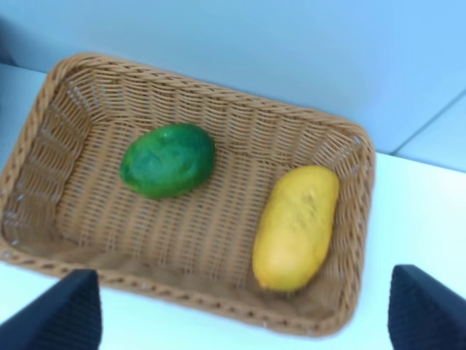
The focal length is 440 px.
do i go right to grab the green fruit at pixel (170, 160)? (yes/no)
no

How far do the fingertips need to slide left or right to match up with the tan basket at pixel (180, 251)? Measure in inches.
left: 2.1 in

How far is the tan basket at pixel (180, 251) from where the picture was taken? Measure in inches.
15.9 in

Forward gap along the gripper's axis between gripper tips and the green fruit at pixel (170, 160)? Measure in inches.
9.9 in

